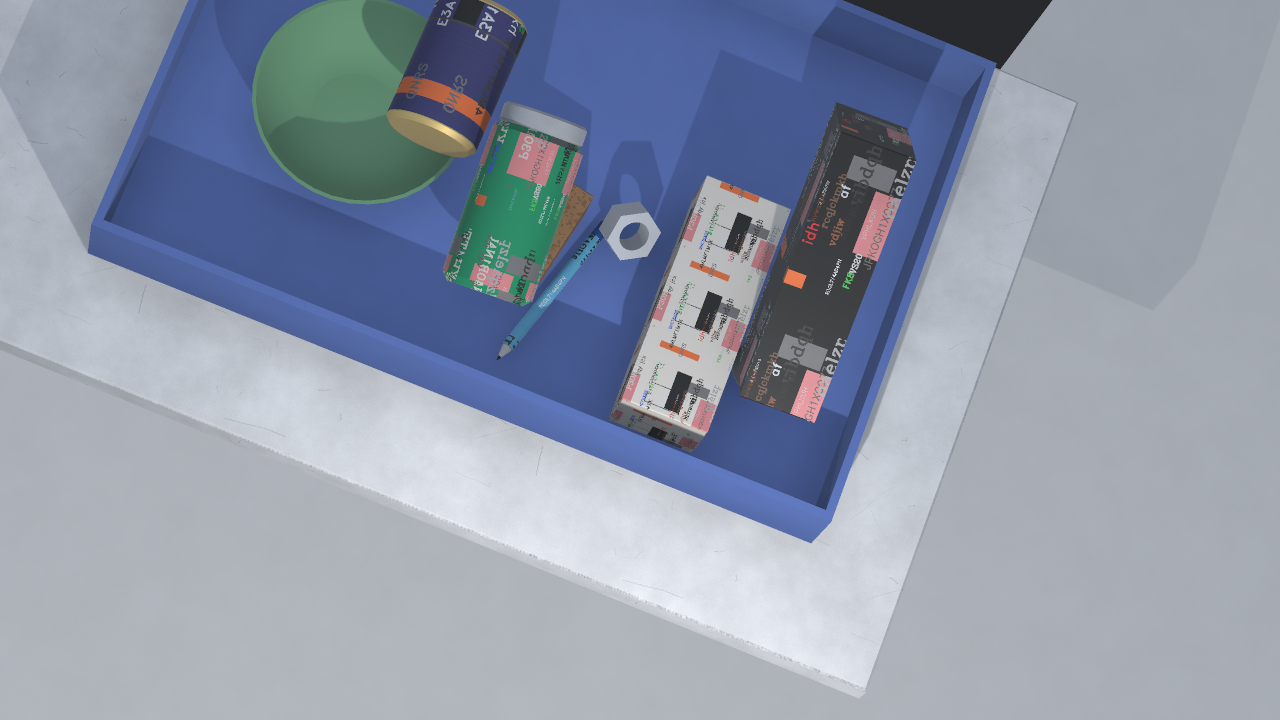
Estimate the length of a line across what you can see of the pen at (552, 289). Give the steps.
Physical span ≈ 13.1 cm
Edges: (497, 359), (599, 232)
Span in the image = √((599 - 497)² + (359 - 232)²) = 163 px
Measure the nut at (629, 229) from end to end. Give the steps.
Physical span ≈ 4.9 cm
Edges: (614, 205), (646, 256)
Span in the image = √((646 - 614)² + (256 - 205)²) = 60 px
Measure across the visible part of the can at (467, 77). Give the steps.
Physical span ≈ 7.3 cm
Edges: (413, 54), (501, 92)
Span in the image = √((501 - 413)² + (92 - 54)²) = 96 px
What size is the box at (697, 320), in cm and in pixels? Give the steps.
Physical span ≈ 20.4 cm
Edges: (653, 437), (747, 191)
Span in the image = √((747 - 653)² + (437 - 191)²) = 263 px
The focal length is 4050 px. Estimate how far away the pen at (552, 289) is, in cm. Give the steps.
Distance from the camera = focal length · physical span / span in the image = 4050 · 13.1 / 163 = 325.5 cm
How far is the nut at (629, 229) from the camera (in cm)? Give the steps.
Distance from the camera = focal length · physical span / span in the image = 4050 · 4.9 / 60 = 330.8 cm
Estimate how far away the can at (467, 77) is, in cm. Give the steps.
Distance from the camera = focal length · physical span / span in the image = 4050 · 7.3 / 96 = 308.0 cm
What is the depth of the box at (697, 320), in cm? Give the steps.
Distance from the camera = focal length · physical span / span in the image = 4050 · 20.4 / 263 = 314.1 cm
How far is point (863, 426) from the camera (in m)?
3.09
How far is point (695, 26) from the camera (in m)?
3.23
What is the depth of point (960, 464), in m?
4.13
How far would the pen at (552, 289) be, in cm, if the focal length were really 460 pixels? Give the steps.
Distance from the camera = focal length · physical span / span in the image = 460 · 13.1 / 163 = 37.0 cm
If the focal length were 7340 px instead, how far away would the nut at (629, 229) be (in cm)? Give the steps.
Distance from the camera = focal length · physical span / span in the image = 7340 · 4.9 / 60 = 599.4 cm
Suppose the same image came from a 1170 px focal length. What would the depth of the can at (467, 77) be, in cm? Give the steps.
Distance from the camera = focal length · physical span / span in the image = 1170 · 7.3 / 96 = 89.0 cm
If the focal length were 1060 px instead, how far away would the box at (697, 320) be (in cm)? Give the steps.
Distance from the camera = focal length · physical span / span in the image = 1060 · 20.4 / 263 = 82.2 cm
